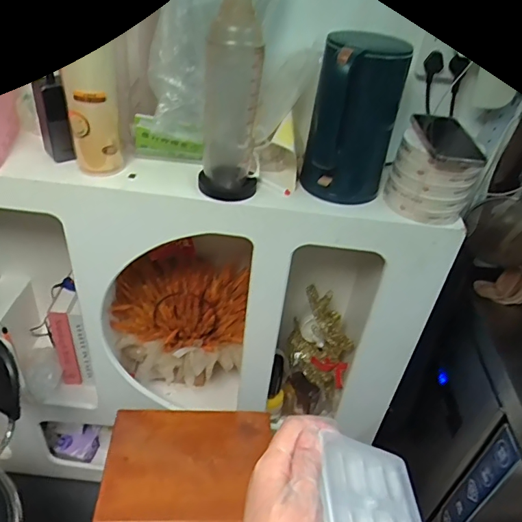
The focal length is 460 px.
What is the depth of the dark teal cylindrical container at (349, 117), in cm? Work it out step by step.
Endpoints: (372, 33), (338, 204)
Real size ≈ 28.3 cm
Size in pixels = √((372 − 338)² + (204 − 33)²) = 174 px
Distance = focal length × real size / size in pixels = 460 × 28.3 / 174 = 74.8 cm
